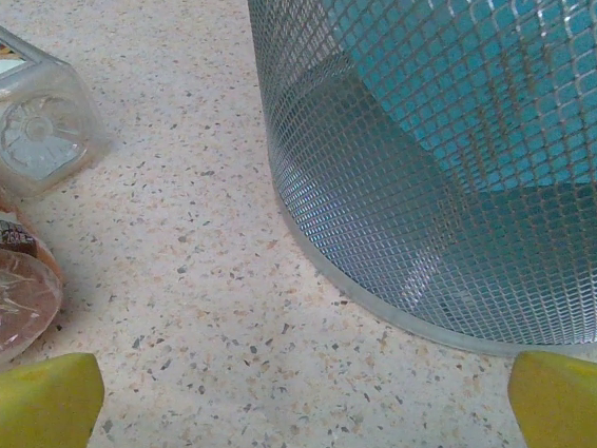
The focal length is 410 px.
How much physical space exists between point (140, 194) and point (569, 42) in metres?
0.196

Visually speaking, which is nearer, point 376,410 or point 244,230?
point 376,410

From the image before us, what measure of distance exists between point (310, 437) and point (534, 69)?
13.3 cm

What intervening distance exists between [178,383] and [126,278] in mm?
55

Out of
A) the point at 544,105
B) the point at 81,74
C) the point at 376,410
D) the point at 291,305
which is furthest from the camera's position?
the point at 81,74

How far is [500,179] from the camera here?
3.83 inches

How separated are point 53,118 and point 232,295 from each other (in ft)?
0.410

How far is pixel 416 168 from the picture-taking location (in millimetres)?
109

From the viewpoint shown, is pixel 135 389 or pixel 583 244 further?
pixel 135 389

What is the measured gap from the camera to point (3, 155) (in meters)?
0.187

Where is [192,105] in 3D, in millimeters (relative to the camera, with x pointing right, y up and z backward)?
(-67, 75, -261)

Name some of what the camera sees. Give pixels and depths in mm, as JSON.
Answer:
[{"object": "bin", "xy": [455, 154], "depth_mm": 99}]

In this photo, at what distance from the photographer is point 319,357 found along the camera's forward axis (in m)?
0.165

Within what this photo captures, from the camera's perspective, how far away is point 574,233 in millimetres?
102

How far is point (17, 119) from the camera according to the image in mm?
186

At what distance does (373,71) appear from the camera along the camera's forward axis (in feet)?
0.317

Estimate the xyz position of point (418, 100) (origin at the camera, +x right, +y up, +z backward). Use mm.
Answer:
(28, 28, -95)

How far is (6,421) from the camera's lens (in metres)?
0.066
